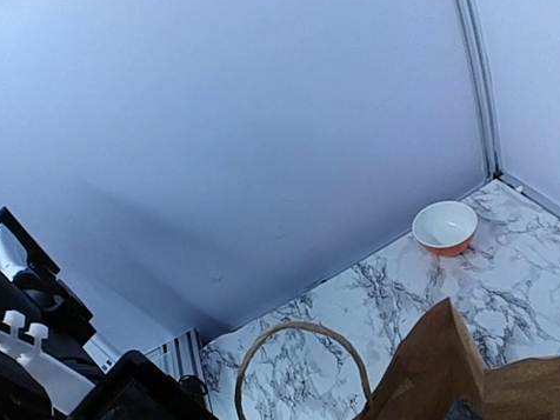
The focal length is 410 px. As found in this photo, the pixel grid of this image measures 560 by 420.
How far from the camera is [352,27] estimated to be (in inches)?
24.16

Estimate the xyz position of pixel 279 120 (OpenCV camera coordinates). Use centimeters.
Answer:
(-0.1, -14.5, 65.1)

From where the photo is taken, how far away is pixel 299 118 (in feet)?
2.161

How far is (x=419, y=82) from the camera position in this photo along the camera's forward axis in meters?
0.692

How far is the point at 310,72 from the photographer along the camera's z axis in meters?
0.629

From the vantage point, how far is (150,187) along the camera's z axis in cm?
63.5

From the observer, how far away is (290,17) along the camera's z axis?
57.9 cm

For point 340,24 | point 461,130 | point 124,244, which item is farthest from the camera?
point 461,130

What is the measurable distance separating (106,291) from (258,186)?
0.340m

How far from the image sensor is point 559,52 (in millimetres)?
493

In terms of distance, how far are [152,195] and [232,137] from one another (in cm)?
16.2

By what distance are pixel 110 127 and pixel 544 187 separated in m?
0.794

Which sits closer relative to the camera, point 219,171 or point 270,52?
point 270,52

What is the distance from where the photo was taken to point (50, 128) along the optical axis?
1.785ft

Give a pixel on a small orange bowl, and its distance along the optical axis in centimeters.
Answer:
(445, 228), 70.1 centimeters

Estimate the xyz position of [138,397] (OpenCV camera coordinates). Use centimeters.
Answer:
(-5.7, 7.4, 14.2)

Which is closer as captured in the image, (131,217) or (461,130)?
(131,217)

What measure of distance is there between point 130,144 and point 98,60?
13.9cm
